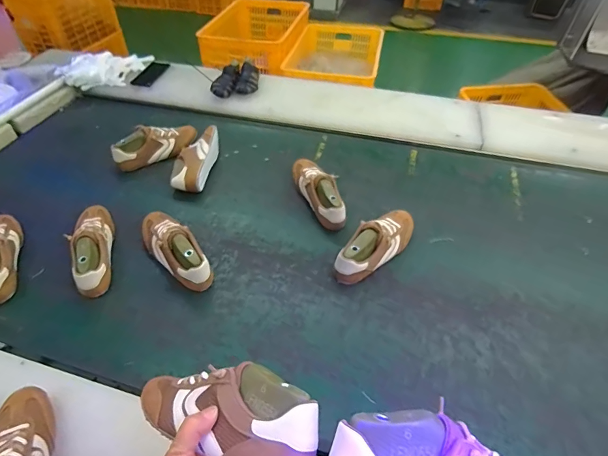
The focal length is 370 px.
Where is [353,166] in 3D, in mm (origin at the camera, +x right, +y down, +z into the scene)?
(134, -169, 1021)

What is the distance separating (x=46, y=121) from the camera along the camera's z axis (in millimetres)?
1132

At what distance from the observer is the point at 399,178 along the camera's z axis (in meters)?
1.004

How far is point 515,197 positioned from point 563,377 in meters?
0.474

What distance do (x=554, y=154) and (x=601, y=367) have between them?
630 millimetres

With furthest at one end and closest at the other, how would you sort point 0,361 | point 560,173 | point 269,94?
1. point 269,94
2. point 560,173
3. point 0,361

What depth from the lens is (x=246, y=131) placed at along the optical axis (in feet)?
3.769

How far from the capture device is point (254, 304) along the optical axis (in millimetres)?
719

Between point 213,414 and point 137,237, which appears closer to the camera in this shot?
point 213,414

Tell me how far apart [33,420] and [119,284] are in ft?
0.973

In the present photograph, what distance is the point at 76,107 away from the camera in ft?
3.932

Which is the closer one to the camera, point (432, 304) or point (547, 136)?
point (432, 304)

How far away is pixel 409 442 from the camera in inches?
12.55

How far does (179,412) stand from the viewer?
381mm

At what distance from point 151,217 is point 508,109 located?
3.624ft

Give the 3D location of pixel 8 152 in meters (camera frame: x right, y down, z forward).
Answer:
(-0.866, -0.221, 1.024)

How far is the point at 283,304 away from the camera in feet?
2.371

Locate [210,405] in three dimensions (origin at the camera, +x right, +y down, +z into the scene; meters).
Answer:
(-0.096, 0.181, 0.369)

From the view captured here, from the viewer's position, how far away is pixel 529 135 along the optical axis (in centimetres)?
107.0

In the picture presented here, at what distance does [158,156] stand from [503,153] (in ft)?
3.190

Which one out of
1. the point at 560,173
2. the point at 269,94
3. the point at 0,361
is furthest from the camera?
the point at 269,94

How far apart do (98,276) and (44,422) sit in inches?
10.73

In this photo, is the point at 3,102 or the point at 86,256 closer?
the point at 86,256
